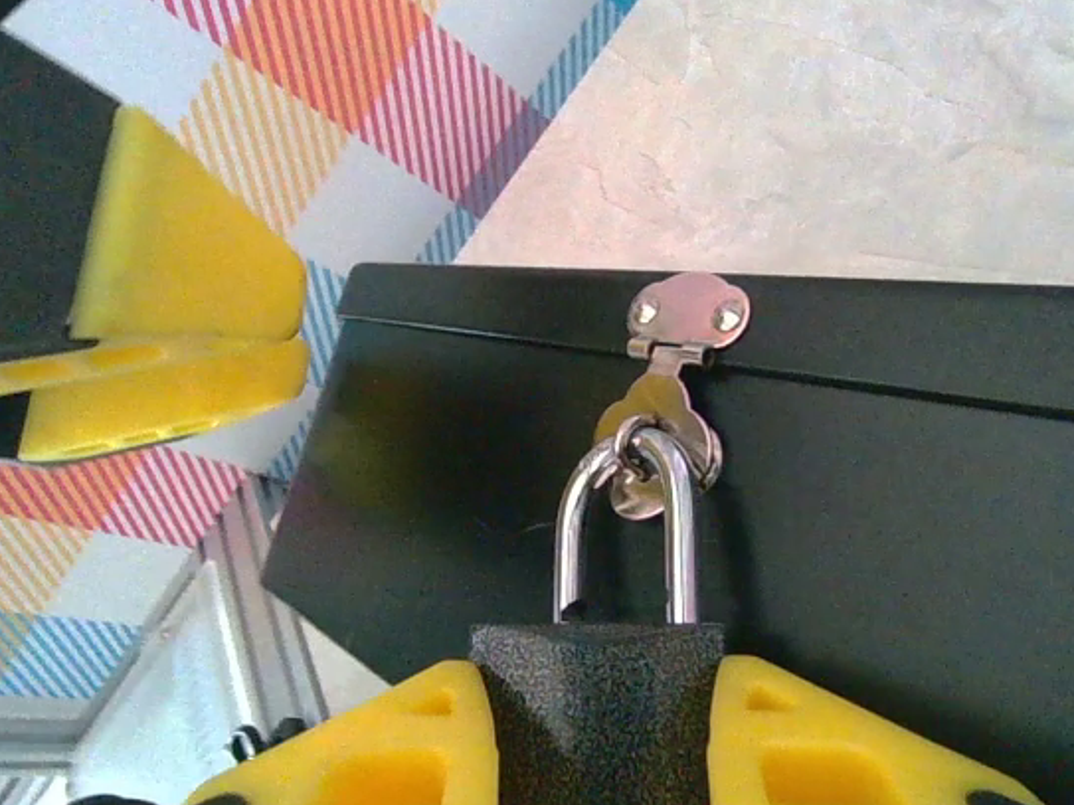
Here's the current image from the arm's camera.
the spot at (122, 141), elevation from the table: 24.8 cm
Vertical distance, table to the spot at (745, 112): 0.0 cm
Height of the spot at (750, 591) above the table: 17.8 cm
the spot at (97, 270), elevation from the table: 24.5 cm
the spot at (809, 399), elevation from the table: 18.1 cm
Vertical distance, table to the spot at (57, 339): 24.6 cm
